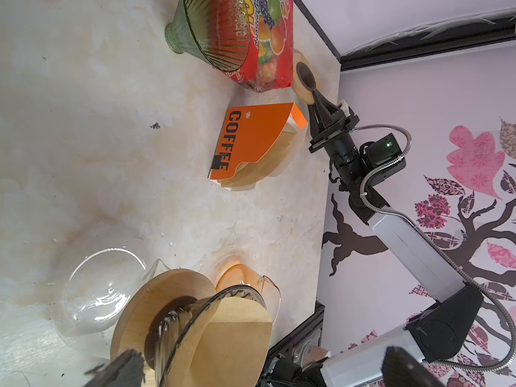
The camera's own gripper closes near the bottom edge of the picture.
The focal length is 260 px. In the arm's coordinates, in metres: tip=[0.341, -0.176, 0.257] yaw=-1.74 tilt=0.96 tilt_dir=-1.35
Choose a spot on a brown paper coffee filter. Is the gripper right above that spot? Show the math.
Brown paper coffee filter: at (222, 352)
Going straight down, the gripper lands at: (45, 252)
Offset right in the picture ~ 0.077 m
Offset up in the picture ~ -0.076 m
Picture right, in the arm's axes = (cos(yaw), sin(yaw)) = (cos(-1.74), sin(-1.74)) = (-0.168, -0.986)
Picture up, in the arm's axes = (-sin(yaw), cos(yaw)) = (0.986, -0.168)
Move = offset right * picture right + offset up * picture up = 0.077 * (-0.168, -0.986) + (-0.076) * (0.986, -0.168) = (-0.088, -0.063) m
Goal = tip + move = (0.341, -0.176) + (-0.088, -0.063) = (0.253, -0.239) m
Length of the move = sqrt((-0.088)**2 + (-0.063)**2) = 0.108 m
Lined up (within 0.02 m)? 0.108 >= 0.02, so no
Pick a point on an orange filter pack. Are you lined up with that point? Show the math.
Orange filter pack: at (261, 130)
Going straight down, the gripper lands at: (45, 252)
Offset right in the picture ~ 0.229 m
Offset up in the picture ~ 0.124 m
Picture right, in the arm's axes = (cos(yaw), sin(yaw)) = (cos(-1.74), sin(-1.74)) = (-0.168, -0.986)
Picture up, in the arm's axes = (-sin(yaw), cos(yaw)) = (0.986, -0.168)
Move = offset right * picture right + offset up * picture up = 0.229 * (-0.168, -0.986) + 0.124 * (0.986, -0.168) = (0.084, -0.247) m
Goal = tip + move = (0.341, -0.176) + (0.084, -0.247) = (0.425, -0.423) m
Length of the move = sqrt(0.084**2 + (-0.247)**2) = 0.261 m
Lined up (within 0.02 m)? 0.261 >= 0.02, so no
